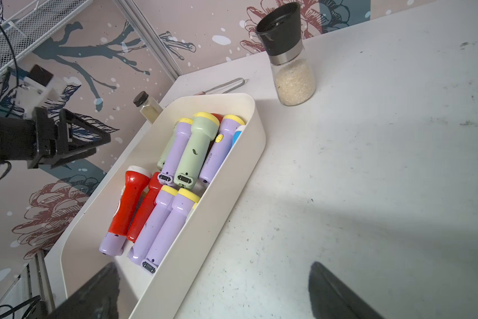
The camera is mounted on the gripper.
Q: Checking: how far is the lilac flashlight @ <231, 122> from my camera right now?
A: Roughly 12.9 inches from the viewpoint.
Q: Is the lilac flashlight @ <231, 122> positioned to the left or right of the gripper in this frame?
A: The lilac flashlight @ <231, 122>? right.
